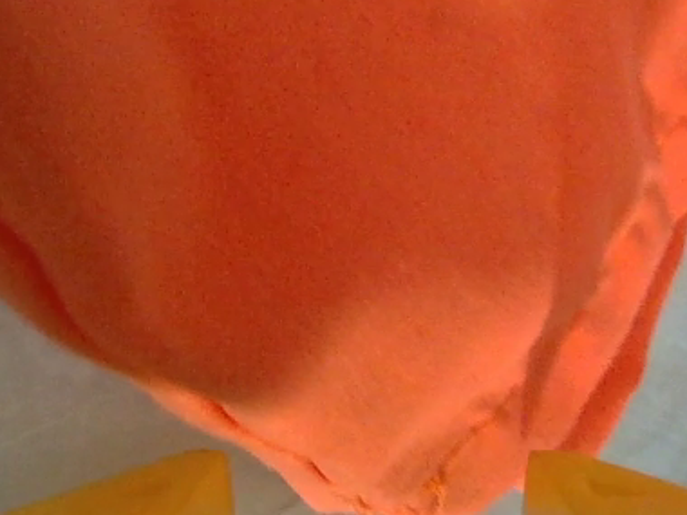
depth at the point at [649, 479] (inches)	3.2
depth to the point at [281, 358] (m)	0.089
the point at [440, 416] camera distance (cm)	10.1
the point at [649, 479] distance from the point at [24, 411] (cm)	7.5
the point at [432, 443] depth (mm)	103
